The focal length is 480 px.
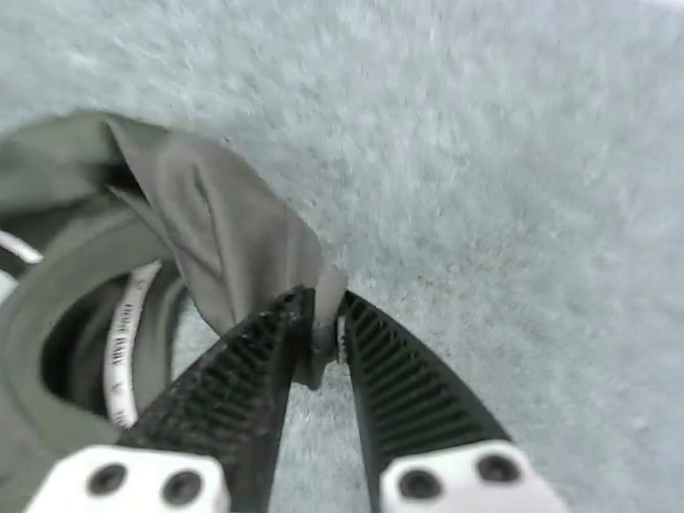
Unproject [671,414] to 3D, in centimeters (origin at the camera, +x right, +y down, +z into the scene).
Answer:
(18.9, 9.3, 27.3)

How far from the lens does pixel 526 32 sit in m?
0.281

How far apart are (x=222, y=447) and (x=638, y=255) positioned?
0.914ft

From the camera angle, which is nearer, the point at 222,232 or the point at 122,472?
the point at 122,472

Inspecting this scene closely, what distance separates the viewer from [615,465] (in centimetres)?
26.1

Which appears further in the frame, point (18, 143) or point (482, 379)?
point (482, 379)

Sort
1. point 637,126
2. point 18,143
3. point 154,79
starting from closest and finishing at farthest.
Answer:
point 18,143 → point 154,79 → point 637,126

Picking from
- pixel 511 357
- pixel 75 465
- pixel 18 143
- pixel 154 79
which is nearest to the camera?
pixel 75 465

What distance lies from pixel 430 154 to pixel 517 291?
0.286 ft

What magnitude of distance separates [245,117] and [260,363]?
6.45 inches

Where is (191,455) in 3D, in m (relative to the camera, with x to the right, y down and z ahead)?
(-0.023, 0.033, 0.078)

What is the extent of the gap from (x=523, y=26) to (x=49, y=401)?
0.302 m

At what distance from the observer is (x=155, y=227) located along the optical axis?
192 millimetres

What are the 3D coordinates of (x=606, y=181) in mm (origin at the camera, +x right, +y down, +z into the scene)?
(156, -39, 282)

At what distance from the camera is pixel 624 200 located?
0.283 meters

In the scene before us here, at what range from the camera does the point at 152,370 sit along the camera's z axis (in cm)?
20.0

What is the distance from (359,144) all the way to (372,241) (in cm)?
5.0

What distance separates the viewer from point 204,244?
17.5cm

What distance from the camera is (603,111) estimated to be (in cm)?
28.7

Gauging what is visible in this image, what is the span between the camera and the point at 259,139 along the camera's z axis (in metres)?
0.238

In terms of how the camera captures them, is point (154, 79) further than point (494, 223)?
No

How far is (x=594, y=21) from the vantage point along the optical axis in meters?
0.293

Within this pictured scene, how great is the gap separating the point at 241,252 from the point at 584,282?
0.201 metres
